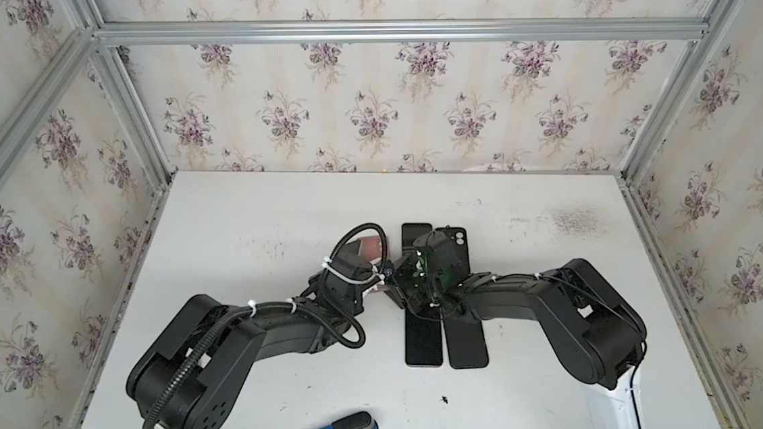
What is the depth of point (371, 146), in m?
1.235
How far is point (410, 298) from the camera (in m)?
0.921
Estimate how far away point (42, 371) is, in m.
0.833
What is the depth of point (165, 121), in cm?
117.7
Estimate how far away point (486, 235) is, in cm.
111.6
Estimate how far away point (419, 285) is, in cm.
89.0
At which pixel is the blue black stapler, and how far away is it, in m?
(359, 426), 0.793 m
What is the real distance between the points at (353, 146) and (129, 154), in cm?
51.9
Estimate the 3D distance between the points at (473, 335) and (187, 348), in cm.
56.9
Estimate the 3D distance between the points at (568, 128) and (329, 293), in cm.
77.7
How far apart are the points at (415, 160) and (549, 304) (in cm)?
74.0
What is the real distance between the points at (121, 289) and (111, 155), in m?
0.289
